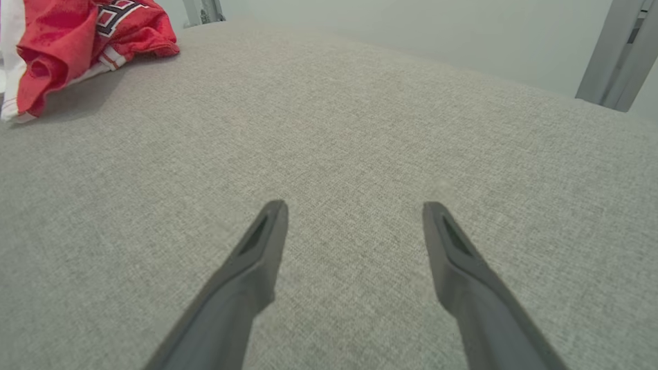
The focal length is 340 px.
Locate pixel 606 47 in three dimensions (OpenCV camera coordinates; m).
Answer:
(0.383, -0.190, 0.444)

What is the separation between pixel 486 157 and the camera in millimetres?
196

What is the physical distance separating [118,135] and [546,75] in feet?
1.88

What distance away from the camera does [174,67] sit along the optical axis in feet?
1.13

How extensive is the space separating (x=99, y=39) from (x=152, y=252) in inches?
11.18

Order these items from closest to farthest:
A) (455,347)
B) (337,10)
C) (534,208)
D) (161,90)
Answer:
(455,347) < (534,208) < (161,90) < (337,10)

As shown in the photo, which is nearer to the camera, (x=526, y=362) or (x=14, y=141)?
(x=526, y=362)

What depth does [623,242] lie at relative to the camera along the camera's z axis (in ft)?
0.47

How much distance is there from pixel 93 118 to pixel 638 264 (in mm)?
358

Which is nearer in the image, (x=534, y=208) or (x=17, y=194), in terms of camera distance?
(x=534, y=208)

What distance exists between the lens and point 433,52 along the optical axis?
623 millimetres

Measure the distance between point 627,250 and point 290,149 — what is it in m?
0.18

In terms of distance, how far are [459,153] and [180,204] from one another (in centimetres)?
16.1

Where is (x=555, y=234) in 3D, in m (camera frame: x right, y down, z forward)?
(0.103, 0.022, 0.150)

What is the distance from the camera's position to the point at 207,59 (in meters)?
0.35

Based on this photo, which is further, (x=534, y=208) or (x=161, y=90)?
(x=161, y=90)

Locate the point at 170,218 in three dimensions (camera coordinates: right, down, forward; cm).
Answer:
(-8.3, 1.8, 18.2)

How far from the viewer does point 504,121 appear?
0.743ft

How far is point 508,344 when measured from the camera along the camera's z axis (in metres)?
0.06

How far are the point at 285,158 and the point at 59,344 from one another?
0.14 meters

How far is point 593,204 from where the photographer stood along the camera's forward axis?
0.531 ft

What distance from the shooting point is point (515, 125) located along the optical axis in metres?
0.22

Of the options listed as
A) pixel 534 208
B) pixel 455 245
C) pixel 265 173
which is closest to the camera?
pixel 455 245
